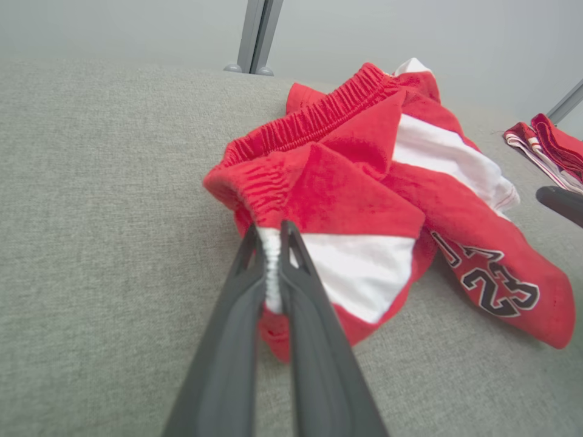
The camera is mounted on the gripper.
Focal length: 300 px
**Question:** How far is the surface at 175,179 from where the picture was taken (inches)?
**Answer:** Approximately 7.2 in.

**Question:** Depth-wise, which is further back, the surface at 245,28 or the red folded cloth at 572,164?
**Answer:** The surface at 245,28, it's more distant.

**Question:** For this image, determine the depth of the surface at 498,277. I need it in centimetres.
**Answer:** Its depth is about 16.1 cm.

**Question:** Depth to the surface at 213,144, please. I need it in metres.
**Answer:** It's roughly 0.216 m from the lens.

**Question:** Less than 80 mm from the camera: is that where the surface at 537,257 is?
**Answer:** no

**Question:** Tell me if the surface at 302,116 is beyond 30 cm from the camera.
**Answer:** no

